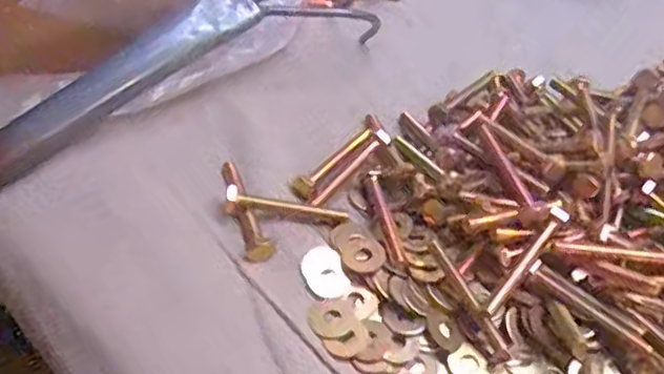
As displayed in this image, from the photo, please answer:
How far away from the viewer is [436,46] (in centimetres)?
48.6

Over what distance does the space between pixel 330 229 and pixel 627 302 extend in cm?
14.9

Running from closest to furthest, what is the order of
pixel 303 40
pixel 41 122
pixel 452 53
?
pixel 41 122 → pixel 303 40 → pixel 452 53

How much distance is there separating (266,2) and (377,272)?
0.181m

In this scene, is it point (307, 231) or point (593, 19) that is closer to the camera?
point (307, 231)

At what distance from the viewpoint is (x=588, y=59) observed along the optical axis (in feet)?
1.676

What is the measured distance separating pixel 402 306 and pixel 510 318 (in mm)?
52

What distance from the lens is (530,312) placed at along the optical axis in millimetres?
317

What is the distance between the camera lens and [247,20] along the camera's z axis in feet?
1.241

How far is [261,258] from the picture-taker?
0.328 meters

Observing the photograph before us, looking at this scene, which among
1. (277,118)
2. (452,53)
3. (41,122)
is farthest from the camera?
(452,53)

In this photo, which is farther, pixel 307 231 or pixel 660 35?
pixel 660 35

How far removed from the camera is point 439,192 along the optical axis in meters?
0.340

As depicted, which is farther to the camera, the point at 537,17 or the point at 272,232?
the point at 537,17

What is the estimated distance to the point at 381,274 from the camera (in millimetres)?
322

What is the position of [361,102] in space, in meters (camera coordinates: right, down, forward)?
(0.020, -0.056, 0.433)

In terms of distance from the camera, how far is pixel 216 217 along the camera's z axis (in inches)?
13.40

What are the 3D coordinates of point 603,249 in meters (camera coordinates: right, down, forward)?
(0.129, 0.030, 0.310)

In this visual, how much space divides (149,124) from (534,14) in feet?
1.073

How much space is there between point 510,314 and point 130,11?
0.861 feet

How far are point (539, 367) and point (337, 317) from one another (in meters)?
0.099

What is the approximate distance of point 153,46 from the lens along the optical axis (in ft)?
1.162

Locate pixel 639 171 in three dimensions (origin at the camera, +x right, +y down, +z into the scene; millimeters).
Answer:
(167, -8, 356)
